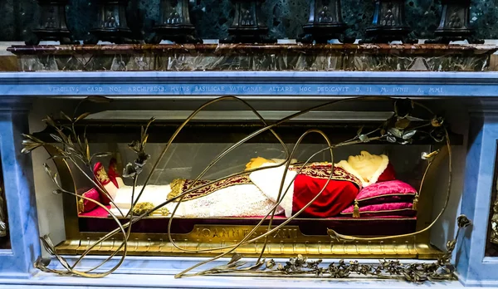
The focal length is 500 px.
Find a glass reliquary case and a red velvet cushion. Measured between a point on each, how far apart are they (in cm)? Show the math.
Glass reliquary case: pixel (251, 177), depth ≈ 286.0 cm
Red velvet cushion: pixel (383, 210), depth ≈ 279.0 cm
Gap across the image ≈ 76.4 cm
Depth gap = 286.0 - 279.0 = 7.0 cm
Straight-line distance = √(gap across the image² + depth gap²) = √(76.4² + 7.0²) = 76.7 cm
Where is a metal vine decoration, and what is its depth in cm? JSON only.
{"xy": [295, 266], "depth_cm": 272.6}
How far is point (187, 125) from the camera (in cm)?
275.0
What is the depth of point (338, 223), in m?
2.811
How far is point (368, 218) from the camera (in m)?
2.807
